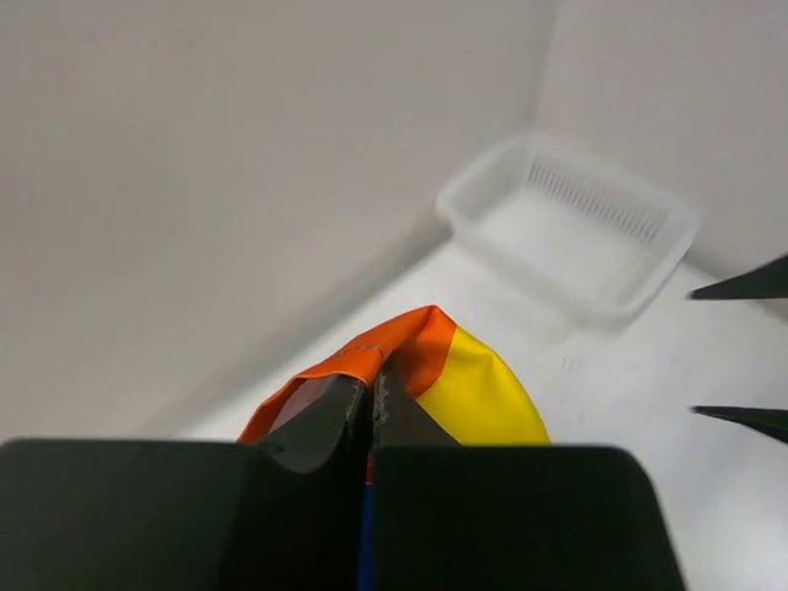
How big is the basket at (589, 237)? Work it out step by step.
Actual size: about 35.5 cm
Edge pixels: (466, 168), (667, 279)
Size in the image = sqrt((667 - 466)^2 + (279 - 168)^2) = 230 px
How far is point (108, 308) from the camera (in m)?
0.48
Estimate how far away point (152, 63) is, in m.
0.37
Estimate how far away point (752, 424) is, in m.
0.31
